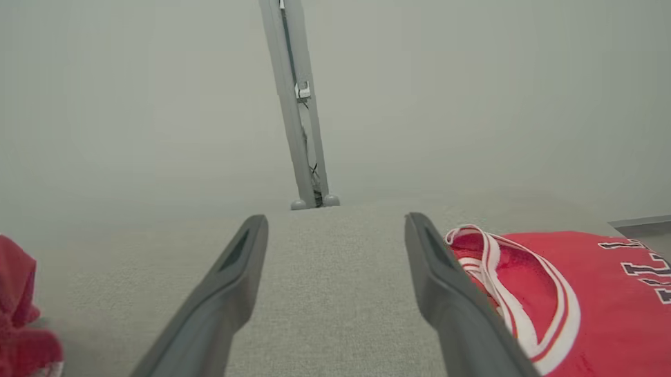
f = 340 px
In this image, the depth of the jersey at pixel column 616, row 305 is roughly 0.250 meters.
In this image, the depth of the surface at column 389, row 240 is roughly 0.394 meters.
In this image, the depth of the surface at column 196, row 266 is roughly 0.388 meters.
